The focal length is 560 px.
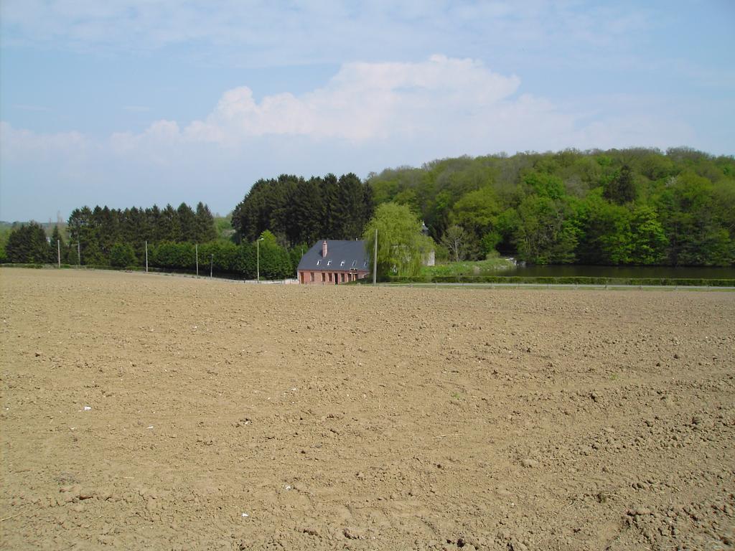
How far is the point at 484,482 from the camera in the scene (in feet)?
23.8

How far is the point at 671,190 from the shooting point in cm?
7725

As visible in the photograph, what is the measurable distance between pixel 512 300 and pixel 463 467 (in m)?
17.5

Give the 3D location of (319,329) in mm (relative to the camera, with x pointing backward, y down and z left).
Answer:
(-16391, 1575, 1408)

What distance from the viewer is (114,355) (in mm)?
12906

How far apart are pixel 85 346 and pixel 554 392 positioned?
1082 cm

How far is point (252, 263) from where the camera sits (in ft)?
259

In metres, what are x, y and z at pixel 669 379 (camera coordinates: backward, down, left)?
(-11.36, 2.10, -6.08)

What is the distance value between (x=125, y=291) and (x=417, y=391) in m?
17.1

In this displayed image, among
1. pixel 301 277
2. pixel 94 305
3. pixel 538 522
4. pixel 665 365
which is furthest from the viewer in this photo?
pixel 301 277

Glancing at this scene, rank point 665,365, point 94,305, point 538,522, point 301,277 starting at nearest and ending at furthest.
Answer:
1. point 538,522
2. point 665,365
3. point 94,305
4. point 301,277

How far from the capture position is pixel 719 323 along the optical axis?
1844 centimetres

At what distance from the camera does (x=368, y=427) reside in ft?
29.7

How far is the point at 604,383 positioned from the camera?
11289 mm

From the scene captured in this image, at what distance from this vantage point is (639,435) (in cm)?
852

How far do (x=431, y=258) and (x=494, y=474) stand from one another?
216 ft

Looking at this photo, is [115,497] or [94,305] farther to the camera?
[94,305]

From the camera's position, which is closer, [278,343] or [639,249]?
[278,343]

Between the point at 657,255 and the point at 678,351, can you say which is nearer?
the point at 678,351

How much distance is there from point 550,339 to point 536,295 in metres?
12.4

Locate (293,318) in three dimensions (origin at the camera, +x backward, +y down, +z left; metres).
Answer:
(-18.25, 1.38, 2.38)

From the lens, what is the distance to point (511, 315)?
1981cm

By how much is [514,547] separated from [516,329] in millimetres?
11371
